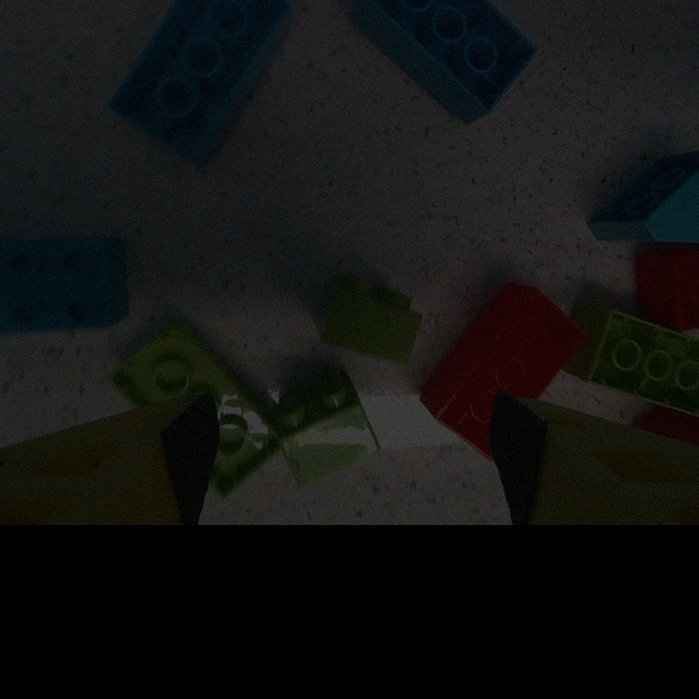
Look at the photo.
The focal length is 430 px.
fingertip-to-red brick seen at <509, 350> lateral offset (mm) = right by 60
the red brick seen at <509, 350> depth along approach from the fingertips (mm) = 65
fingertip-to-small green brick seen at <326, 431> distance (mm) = 58
